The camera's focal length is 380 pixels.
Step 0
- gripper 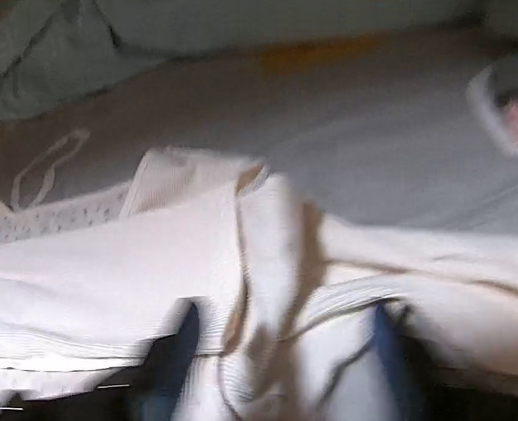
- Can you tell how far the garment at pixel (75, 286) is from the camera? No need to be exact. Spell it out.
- two hundred twenty-three millimetres
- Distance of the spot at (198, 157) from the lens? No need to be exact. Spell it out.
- two hundred fifty-three millimetres
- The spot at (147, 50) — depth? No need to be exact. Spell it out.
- four hundred thirty-two millimetres
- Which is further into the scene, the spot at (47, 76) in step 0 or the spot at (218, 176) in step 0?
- the spot at (47, 76) in step 0
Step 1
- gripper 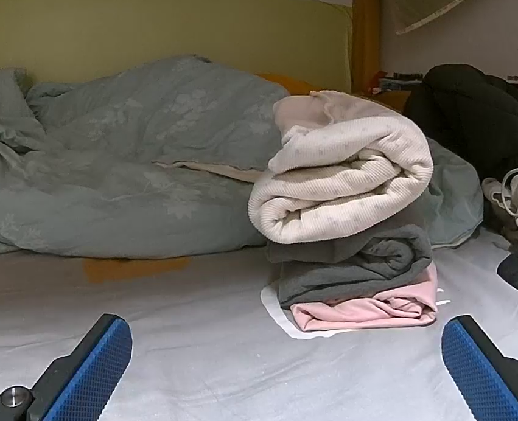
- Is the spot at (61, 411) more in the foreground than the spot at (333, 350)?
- yes
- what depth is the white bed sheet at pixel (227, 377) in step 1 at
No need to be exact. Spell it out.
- two hundred thirty-two millimetres
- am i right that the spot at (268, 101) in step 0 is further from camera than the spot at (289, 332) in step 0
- yes
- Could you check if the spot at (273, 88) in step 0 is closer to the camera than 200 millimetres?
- no
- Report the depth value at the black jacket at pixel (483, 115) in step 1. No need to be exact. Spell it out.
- five hundred eleven millimetres
